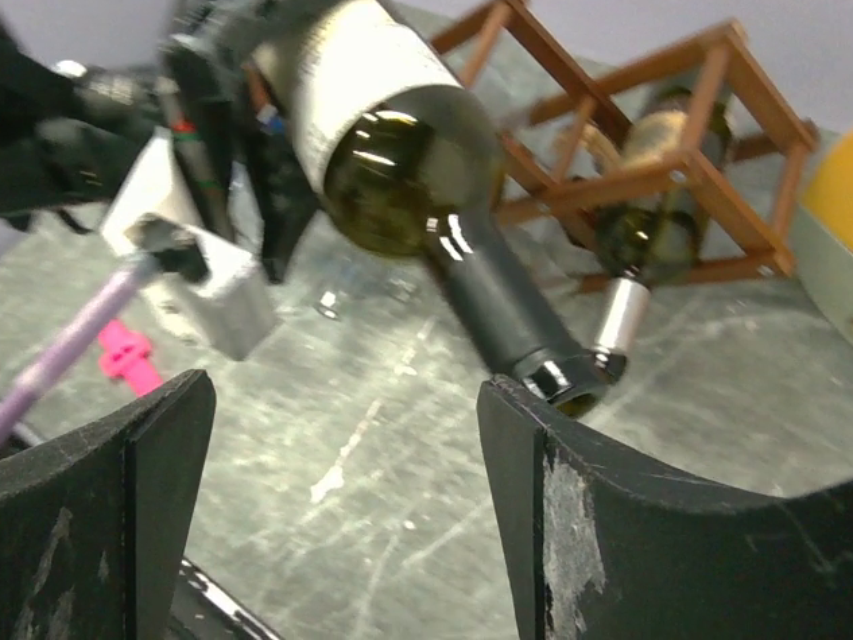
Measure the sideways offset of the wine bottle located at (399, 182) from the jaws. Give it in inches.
Right by 0.7 in.

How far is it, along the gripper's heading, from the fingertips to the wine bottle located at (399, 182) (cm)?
8.8 cm.

